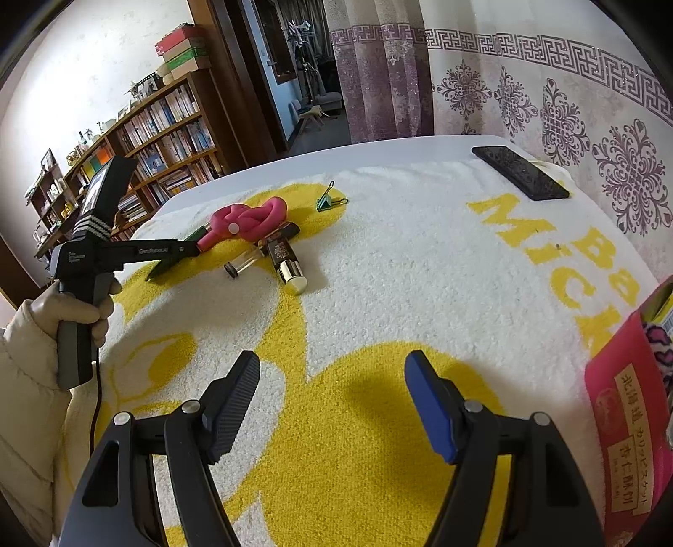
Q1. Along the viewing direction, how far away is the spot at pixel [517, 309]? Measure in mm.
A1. 143 millimeters

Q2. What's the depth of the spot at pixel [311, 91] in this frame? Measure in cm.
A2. 302.7 centimeters

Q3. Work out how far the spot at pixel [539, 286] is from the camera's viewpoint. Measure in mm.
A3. 149 millimeters

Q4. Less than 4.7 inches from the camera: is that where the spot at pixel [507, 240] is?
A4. No

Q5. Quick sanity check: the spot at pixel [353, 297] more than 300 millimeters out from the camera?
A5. No

